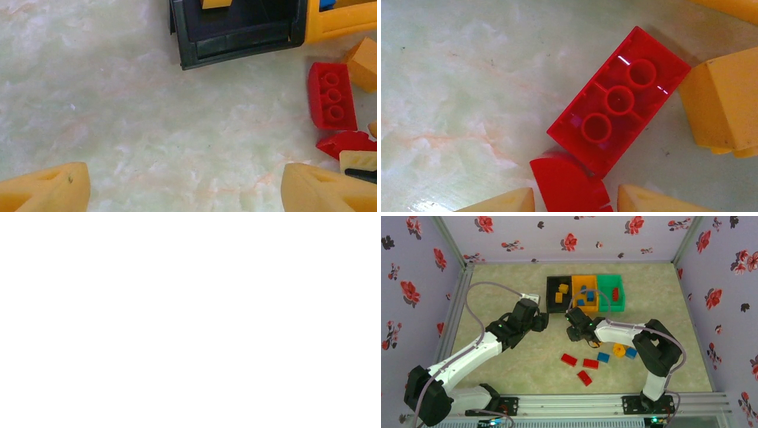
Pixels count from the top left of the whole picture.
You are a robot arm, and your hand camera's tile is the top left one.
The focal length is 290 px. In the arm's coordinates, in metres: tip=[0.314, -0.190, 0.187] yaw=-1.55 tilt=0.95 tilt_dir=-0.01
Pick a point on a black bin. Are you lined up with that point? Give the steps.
Black bin: pixel (241, 44)
Where the gripper would land if it went straight down: (175, 187)
Gap right in the picture ≈ 0.056 m
Gap up in the picture ≈ 0.122 m
Picture right, in the arm's axes = (cos(yaw), sin(yaw)) = (cos(-1.55), sin(-1.55)) = (0.021, -1.000)
Picture up, in the arm's axes = (-sin(yaw), cos(yaw)) = (1.000, 0.021)
Move = gap right × picture right + gap up × picture up = 0.056 × (0.021, -1.000) + 0.122 × (1.000, 0.021) = (0.123, -0.053) m
Goal = tip + move = (0.314, -0.190) + (0.123, -0.053) = (0.437, -0.243) m
Length of the move = √(0.123² + (-0.053)²) = 0.134 m
Lined up (within 0.02 m)? 0.134 ≥ 0.02, so no
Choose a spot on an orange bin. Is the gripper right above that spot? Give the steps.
Orange bin: pixel (358, 21)
Where the gripper would land if it went straight down: (175, 187)
Gap right in the picture ≈ 0.173 m
Gap up in the picture ≈ 0.149 m
Picture right, in the arm's axes = (cos(yaw), sin(yaw)) = (cos(-1.55), sin(-1.55)) = (0.021, -1.000)
Picture up, in the arm's axes = (-sin(yaw), cos(yaw)) = (1.000, 0.021)
Move = gap right × picture right + gap up × picture up = 0.173 × (0.021, -1.000) + 0.149 × (1.000, 0.021) = (0.153, -0.170) m
Goal = tip + move = (0.314, -0.190) + (0.153, -0.170) = (0.467, -0.360) m
Length of the move = √(0.153² + (-0.170)²) = 0.229 m
Lined up (within 0.02 m)? 0.229 ≥ 0.02, so no
